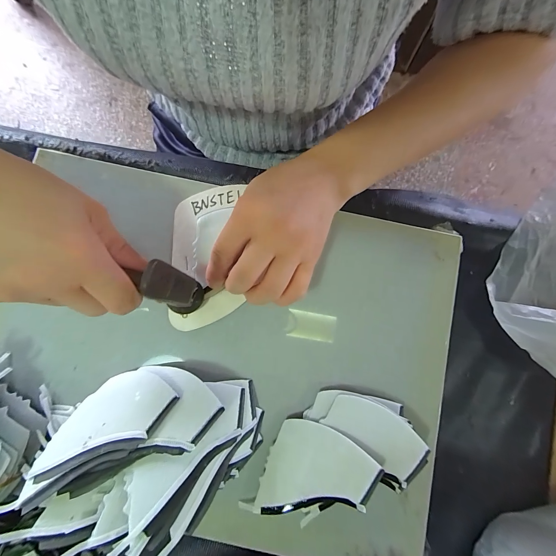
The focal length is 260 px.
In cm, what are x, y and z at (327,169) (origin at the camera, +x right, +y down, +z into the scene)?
(3.8, -8.2, 19.8)

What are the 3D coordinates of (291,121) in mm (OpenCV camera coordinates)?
(14, -152, 253)

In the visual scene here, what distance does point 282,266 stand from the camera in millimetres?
182

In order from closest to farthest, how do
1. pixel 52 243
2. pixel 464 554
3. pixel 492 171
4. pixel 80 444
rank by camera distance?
pixel 52 243 < pixel 80 444 < pixel 464 554 < pixel 492 171

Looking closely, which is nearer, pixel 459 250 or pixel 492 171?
pixel 459 250

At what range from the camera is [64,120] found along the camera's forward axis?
3.512 ft

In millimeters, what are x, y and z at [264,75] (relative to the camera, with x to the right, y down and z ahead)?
(-8, -124, 159)

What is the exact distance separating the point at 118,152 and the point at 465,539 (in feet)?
1.548

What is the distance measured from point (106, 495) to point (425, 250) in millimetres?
303

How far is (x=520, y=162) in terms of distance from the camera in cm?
101.8

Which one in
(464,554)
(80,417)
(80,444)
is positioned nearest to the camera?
(80,444)

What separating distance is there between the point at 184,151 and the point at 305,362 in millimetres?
314

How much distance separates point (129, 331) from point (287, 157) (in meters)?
0.262

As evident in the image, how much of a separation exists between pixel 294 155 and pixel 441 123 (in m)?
0.165

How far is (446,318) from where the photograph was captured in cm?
22.7

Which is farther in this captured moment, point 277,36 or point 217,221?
point 217,221

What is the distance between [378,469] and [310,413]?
0.058 m

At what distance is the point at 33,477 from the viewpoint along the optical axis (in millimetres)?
170

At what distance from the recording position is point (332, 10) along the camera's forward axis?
0.131 m

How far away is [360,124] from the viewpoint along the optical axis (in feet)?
0.672

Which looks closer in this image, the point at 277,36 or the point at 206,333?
the point at 277,36

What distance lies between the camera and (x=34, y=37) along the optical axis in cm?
111.7

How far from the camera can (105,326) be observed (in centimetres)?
22.8
